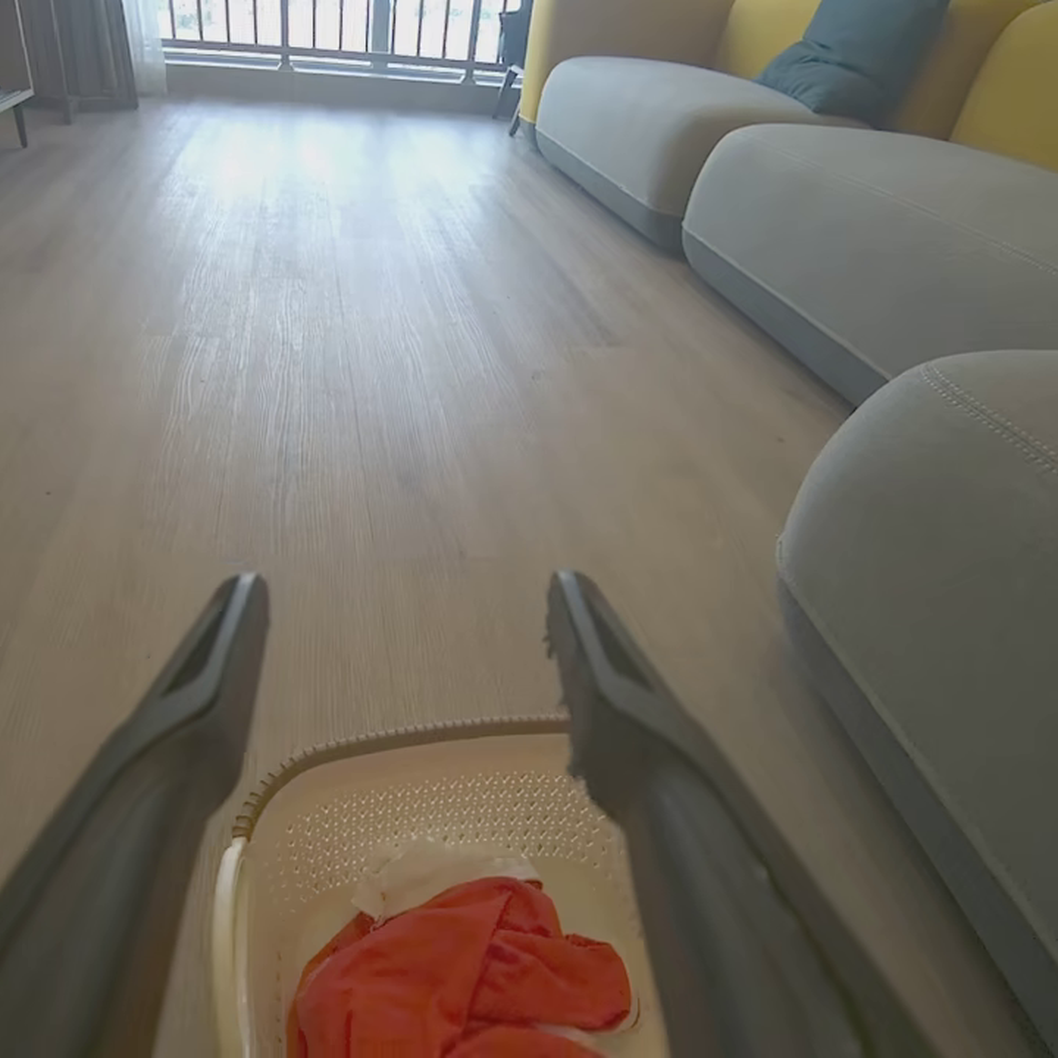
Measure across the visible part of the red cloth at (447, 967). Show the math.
Physical size ~ 21.0 cm
Endpoints: (306, 967), (623, 967)
Apparent size = 623 - 306 = 317 px
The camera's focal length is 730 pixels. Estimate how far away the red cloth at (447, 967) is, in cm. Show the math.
Depth = focal length * physical size / apparent size = 730 * 21.0 / 317 = 48.4 cm
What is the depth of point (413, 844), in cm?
51.7
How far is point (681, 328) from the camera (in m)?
1.468
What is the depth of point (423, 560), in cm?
84.1
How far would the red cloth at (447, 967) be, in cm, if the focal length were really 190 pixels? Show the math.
Depth = focal length * physical size / apparent size = 190 * 21.0 / 317 = 12.6 cm
